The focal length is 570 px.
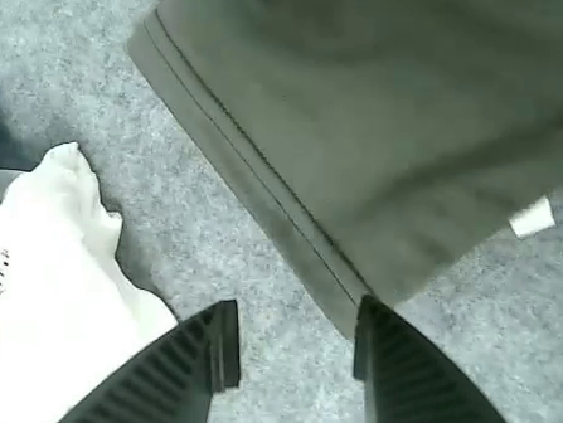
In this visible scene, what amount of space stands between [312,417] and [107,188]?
0.136 meters

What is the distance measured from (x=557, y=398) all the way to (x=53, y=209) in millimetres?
215

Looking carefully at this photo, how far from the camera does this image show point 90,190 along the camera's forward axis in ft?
0.774

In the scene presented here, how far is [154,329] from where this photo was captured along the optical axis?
23.8cm

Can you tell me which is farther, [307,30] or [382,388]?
[307,30]

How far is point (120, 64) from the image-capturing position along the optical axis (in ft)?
0.745

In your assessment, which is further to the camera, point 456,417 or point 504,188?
point 504,188

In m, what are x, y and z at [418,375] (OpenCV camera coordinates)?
(0.025, 0.029, 0.103)

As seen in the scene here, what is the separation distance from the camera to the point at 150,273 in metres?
0.250

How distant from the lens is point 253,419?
0.264 meters

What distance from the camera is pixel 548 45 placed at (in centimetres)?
20.6

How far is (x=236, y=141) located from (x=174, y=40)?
4.5cm

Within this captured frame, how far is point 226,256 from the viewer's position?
24.2 cm

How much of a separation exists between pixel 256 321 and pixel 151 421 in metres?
0.158

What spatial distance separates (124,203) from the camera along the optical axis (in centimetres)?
24.1

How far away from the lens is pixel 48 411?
0.225 m

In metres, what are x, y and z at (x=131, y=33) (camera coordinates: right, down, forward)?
(-0.059, -0.070, 0.223)

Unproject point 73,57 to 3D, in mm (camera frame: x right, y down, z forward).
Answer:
(-84, -62, 229)

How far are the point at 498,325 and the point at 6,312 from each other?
194mm

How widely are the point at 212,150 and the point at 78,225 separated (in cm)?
6.2
